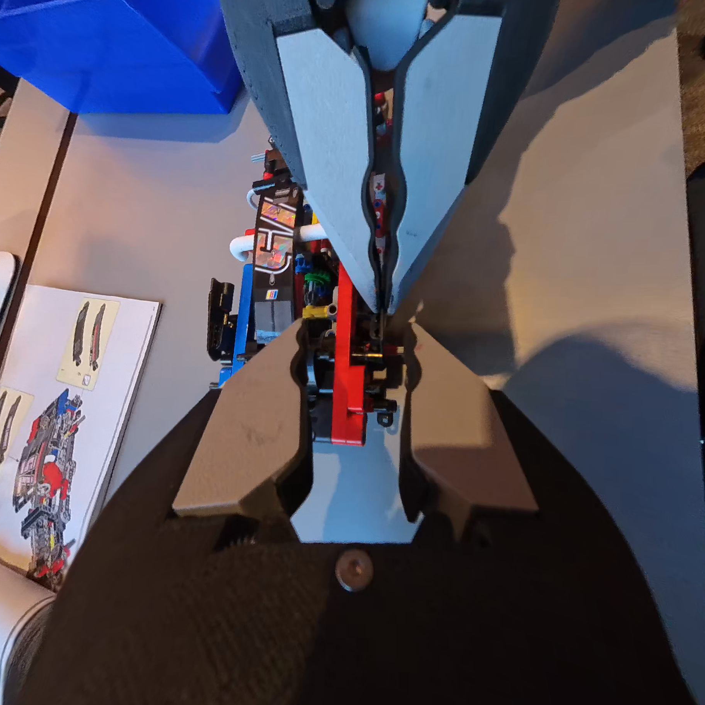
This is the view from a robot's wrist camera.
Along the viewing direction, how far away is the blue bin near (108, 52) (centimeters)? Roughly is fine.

From the lens, the blue bin near (108, 52) is about 26 cm away.

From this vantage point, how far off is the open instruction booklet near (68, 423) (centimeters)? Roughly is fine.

The depth of the open instruction booklet near (68, 423) is 28 cm.

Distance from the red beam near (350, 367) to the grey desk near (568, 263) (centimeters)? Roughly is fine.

Measured point to point, the grey desk near (568, 263) and the red beam near (350, 367) are 14 cm apart.

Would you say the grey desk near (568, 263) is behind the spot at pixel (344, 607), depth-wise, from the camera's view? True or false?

True.

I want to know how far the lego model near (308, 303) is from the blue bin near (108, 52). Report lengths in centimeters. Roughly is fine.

Taking depth into account, the lego model near (308, 303) and the blue bin near (108, 52) are 30 cm apart.

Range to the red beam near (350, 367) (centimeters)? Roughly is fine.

The red beam near (350, 367) is at a depth of 15 cm.

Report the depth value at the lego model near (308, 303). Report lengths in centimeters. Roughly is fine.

In camera coordinates, the lego model near (308, 303) has a depth of 17 cm.

